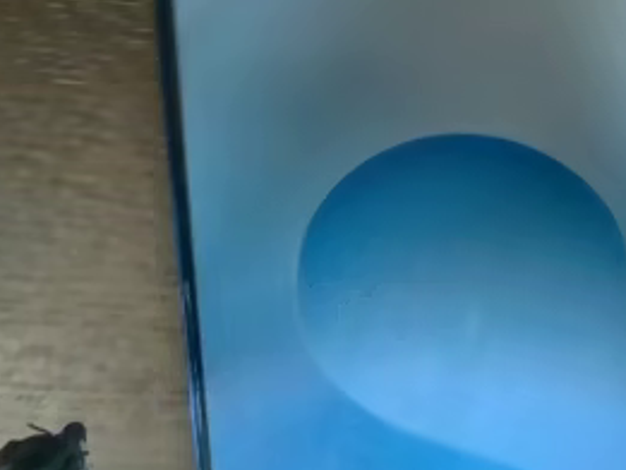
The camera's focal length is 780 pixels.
> From this vantage point, how far off is pixel <418, 334>? Reply in plain English.
10.5cm from the camera.
> nearer the camera? pixel <135, 217> or pixel <392, 109>
Reply in plain English.
Pixel <392, 109>, I think.
> What's the depth of pixel <353, 101> in this frame? Reply in plain English.
Roughly 9.5cm.
> I want to know how far pixel <41, 104> is from the camera. Reply in plain English.
About 11.4cm.
> How much distance lies between pixel <425, 296> and pixel <135, 217>, point to point? Reply in plain English.
4.4cm or so.
